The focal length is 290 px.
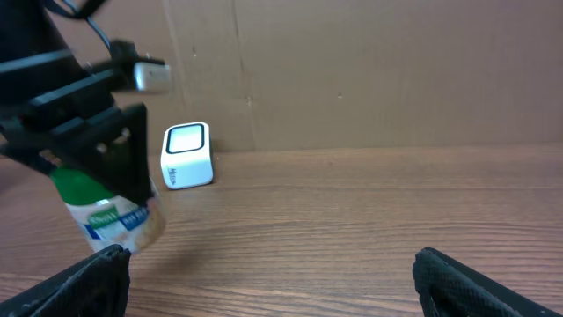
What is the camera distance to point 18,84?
0.573 feet

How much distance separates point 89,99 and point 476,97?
61.6 centimetres

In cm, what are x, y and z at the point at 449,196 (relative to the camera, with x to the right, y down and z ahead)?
(25.7, 6.0, 42.7)

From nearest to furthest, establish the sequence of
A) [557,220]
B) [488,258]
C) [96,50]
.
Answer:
[488,258]
[557,220]
[96,50]

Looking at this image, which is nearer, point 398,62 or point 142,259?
point 142,259

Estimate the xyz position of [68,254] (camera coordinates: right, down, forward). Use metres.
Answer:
(-0.296, 0.136, 0.396)

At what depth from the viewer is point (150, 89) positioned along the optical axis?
25.2 centimetres

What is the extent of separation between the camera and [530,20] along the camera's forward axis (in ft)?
1.556

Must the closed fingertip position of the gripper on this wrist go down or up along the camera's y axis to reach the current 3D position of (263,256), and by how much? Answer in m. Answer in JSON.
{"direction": "down", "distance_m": 0.089}

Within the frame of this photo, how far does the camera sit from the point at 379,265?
324 mm

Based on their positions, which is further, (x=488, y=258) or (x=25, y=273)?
(x=25, y=273)

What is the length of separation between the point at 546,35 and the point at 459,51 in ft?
0.432

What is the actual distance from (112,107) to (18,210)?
50.0 cm

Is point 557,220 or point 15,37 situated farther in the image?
point 557,220

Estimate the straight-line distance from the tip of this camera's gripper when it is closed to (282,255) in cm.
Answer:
27.3

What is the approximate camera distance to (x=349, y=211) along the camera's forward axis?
1.376 ft

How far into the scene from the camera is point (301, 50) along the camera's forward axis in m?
0.554

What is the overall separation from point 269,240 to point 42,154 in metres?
0.261

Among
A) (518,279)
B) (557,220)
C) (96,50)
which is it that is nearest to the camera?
(518,279)

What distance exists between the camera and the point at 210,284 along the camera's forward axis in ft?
1.061

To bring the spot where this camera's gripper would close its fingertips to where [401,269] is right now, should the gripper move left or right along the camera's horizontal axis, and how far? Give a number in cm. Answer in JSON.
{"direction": "right", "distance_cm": 13.6}

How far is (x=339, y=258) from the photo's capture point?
1.114 ft

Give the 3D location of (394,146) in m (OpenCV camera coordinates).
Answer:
(0.246, -0.022, 0.606)

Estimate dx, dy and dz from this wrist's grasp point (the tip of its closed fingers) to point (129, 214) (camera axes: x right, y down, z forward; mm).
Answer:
(-120, 11, 133)

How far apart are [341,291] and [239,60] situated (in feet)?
1.527

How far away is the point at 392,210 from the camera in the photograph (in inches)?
16.21

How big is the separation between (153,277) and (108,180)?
7.37 inches
